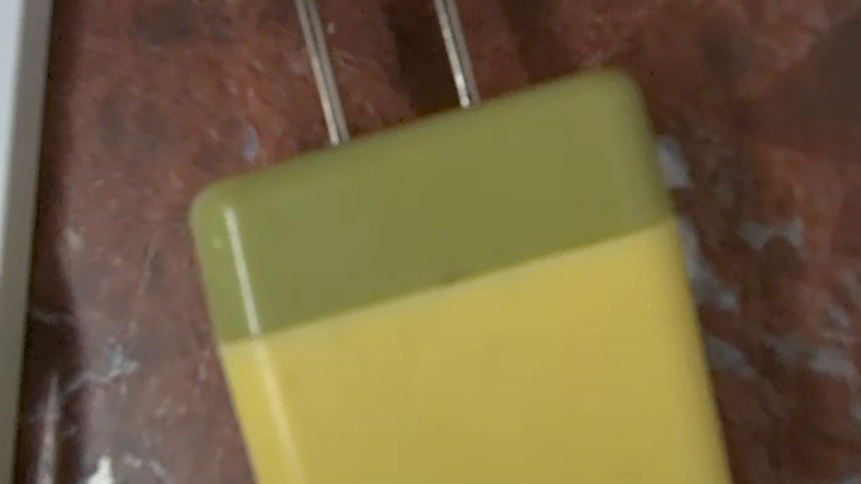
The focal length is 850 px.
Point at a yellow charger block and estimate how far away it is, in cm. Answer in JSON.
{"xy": [443, 276], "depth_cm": 7.1}
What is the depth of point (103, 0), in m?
0.100
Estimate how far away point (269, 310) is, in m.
0.072
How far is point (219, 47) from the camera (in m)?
0.099
